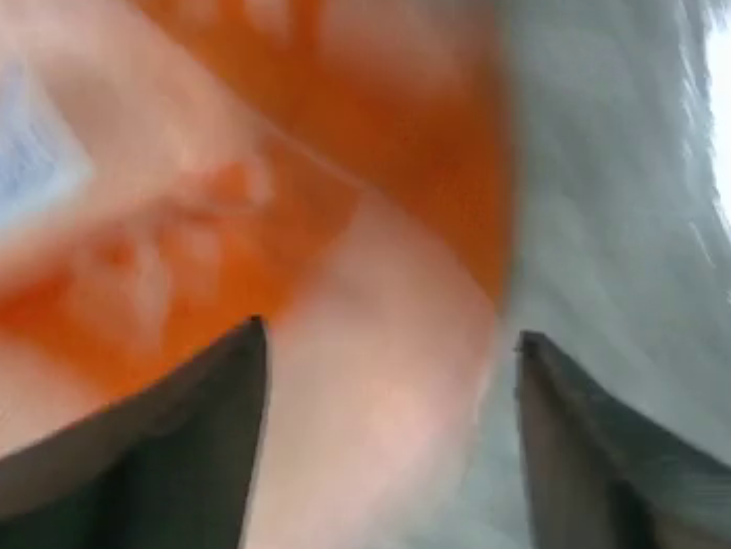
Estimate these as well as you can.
1. Compute the depth of point column 719, row 512 in camera coordinates. Answer in mm. Roughly is fine.
About 70 millimetres.
2. What's the distance to point column 604, row 235 from the camera position? Answer in mm. Roughly is fine.
Depth: 187 millimetres.
3. Would point column 679, row 151 be more than 400 millimetres from the camera in this shot?
No.
4. What distance is point column 105, row 216 from the camera at? Answer in mm. Roughly is fine.
It's 195 millimetres away.
5. Point column 719, row 512 to point column 679, row 151, how far? Answer in mm. Roughly is fine.
123 millimetres
